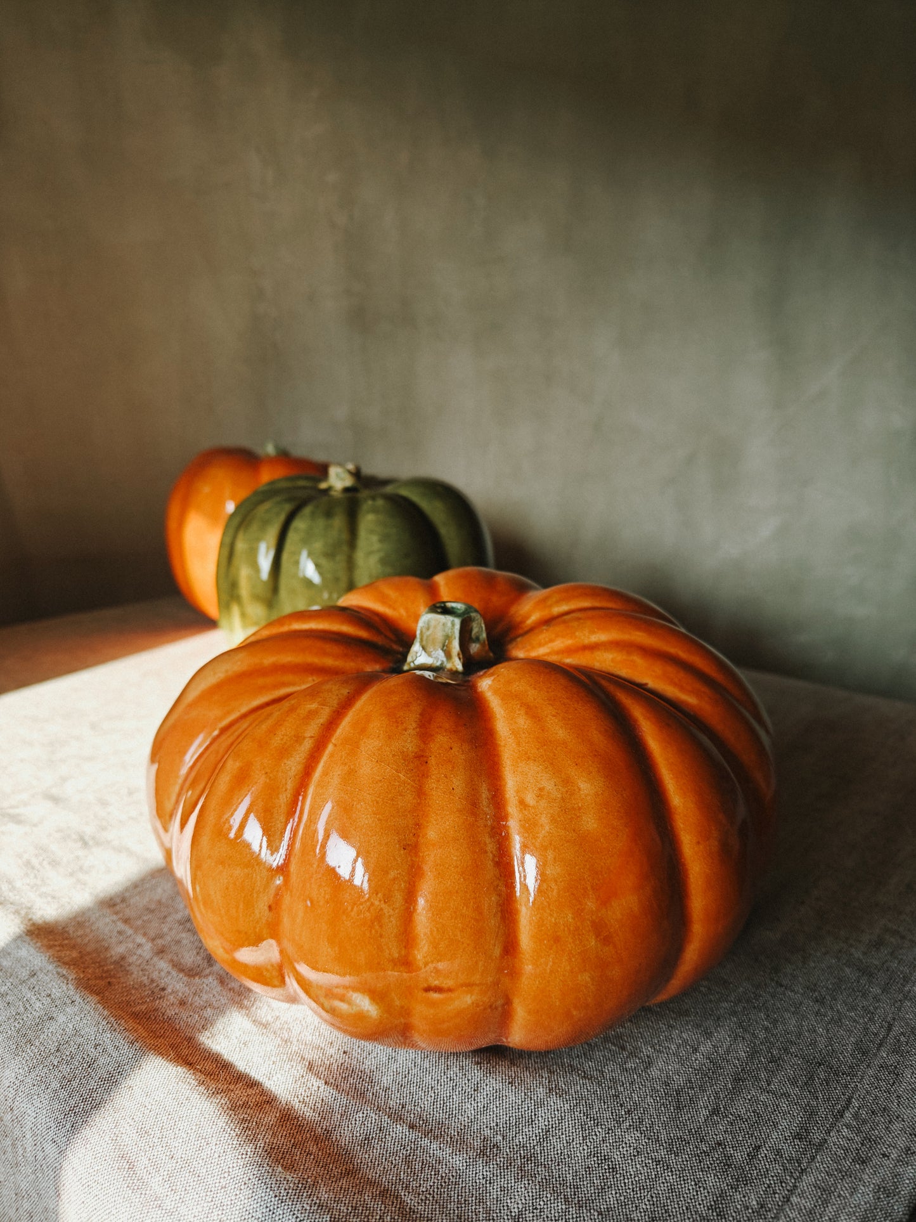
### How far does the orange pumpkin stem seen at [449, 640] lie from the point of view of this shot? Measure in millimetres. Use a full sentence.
The camera is separated from the orange pumpkin stem seen at [449, 640] by 400 millimetres.

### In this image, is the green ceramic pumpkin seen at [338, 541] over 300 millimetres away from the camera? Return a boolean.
True

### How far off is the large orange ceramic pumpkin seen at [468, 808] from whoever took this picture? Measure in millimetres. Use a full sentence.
The large orange ceramic pumpkin seen at [468, 808] is at a depth of 342 millimetres.

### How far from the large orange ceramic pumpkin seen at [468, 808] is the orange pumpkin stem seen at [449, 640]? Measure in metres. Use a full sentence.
Measured in 3D, the distance from the orange pumpkin stem seen at [449, 640] to the large orange ceramic pumpkin seen at [468, 808] is 0.080 metres.

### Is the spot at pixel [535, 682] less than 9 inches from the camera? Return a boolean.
False

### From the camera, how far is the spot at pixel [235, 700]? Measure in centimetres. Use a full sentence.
From where the picture was taken, the spot at pixel [235, 700] is about 41.4 centimetres away.

